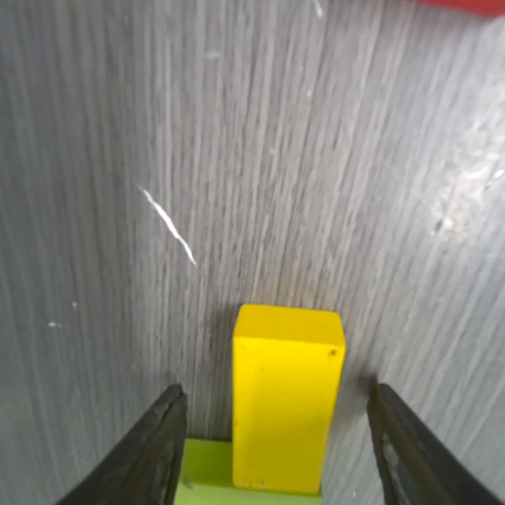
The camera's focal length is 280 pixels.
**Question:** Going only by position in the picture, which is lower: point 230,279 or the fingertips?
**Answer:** The fingertips.

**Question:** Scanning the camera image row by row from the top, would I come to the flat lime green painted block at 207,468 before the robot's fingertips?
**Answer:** No.

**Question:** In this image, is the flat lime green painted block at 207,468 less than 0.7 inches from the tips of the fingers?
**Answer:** No.

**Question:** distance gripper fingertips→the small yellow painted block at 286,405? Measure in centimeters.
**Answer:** 1.6 centimeters.

